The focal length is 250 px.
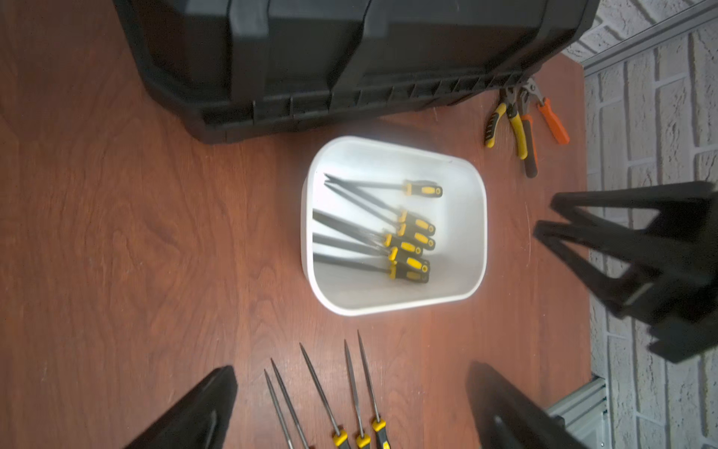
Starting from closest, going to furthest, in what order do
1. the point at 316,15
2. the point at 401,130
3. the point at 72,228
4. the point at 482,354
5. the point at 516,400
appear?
the point at 516,400, the point at 316,15, the point at 72,228, the point at 401,130, the point at 482,354

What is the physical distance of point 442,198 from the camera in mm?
380

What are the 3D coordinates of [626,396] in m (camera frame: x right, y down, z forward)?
(0.653, 0.369, 0.600)

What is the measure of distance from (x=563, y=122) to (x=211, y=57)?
0.711 metres

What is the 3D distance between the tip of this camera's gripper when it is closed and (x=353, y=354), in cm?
24.2

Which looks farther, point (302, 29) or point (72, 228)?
point (72, 228)

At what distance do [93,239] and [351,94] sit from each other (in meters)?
0.241

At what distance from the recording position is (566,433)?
6.2 cm

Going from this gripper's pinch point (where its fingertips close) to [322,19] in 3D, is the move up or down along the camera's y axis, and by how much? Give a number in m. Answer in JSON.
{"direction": "up", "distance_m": 0.149}

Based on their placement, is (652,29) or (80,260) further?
(652,29)

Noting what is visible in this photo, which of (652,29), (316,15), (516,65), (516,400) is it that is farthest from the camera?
(652,29)

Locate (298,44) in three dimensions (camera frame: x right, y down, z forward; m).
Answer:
(-0.030, -0.095, 0.137)

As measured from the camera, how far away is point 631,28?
54.1 centimetres

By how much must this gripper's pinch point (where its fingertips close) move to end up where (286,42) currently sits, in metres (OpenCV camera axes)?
(-0.035, -0.143, 0.037)

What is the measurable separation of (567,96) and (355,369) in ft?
2.337

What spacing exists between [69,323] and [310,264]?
0.644 feet

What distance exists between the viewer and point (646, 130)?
567 millimetres

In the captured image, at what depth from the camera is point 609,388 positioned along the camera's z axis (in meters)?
0.623

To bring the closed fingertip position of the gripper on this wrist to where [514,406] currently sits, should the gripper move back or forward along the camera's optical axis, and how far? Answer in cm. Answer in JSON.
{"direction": "back", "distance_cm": 2.4}

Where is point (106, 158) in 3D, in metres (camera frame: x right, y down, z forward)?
(-0.211, -0.058, 0.215)

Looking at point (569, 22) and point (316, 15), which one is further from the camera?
point (569, 22)

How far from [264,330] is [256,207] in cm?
12.3

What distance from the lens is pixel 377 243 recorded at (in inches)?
13.06

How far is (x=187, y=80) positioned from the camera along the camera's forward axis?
0.449 ft

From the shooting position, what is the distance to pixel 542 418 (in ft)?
0.216

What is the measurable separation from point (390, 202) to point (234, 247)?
199 mm

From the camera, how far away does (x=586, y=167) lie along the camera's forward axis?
61.1 cm
